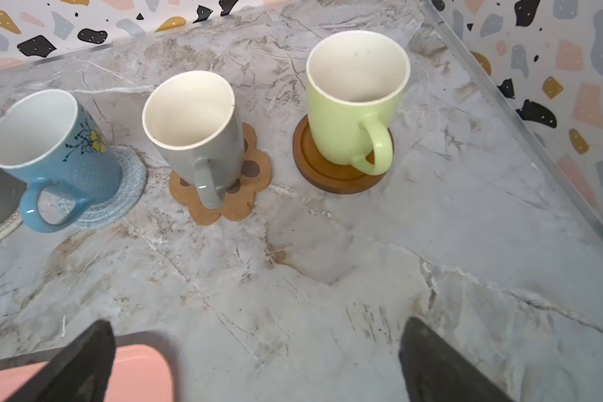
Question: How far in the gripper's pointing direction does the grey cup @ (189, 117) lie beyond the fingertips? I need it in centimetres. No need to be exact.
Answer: 22 centimetres or so.

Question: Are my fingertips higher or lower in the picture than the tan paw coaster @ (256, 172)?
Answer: In the picture, the fingertips appear lower than the tan paw coaster @ (256, 172).

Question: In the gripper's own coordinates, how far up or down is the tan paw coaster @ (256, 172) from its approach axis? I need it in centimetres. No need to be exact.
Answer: The gripper should go 7 centimetres down.

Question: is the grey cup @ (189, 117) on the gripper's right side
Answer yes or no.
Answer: No

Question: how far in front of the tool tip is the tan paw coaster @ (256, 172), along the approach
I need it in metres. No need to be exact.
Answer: 0.23 metres in the pointing direction.

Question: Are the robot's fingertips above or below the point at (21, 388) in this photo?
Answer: In the photo, the robot's fingertips are above the point at (21, 388).

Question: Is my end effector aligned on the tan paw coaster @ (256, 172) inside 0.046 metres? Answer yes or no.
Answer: No

